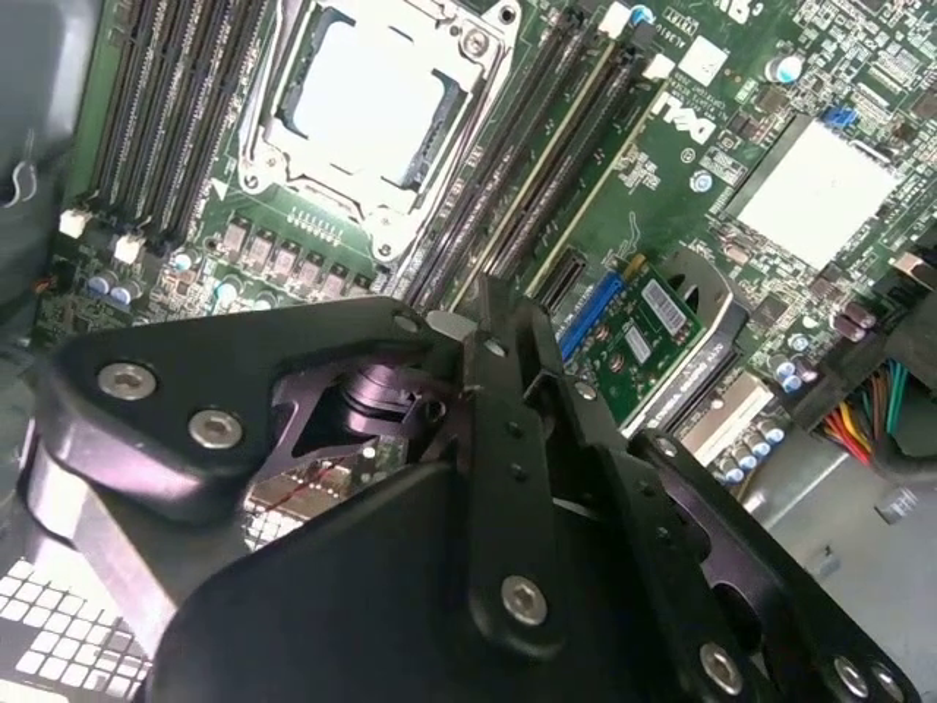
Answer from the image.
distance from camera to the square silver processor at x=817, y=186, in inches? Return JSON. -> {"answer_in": 8.2}
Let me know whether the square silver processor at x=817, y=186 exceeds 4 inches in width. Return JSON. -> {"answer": false}
